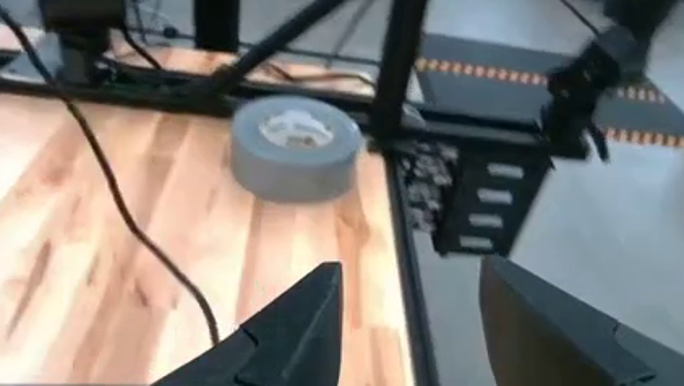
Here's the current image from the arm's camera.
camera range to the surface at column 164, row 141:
59.5 centimeters
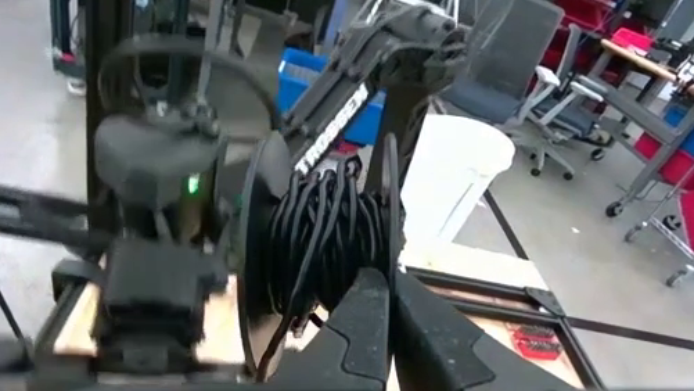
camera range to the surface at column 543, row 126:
348.7 centimeters
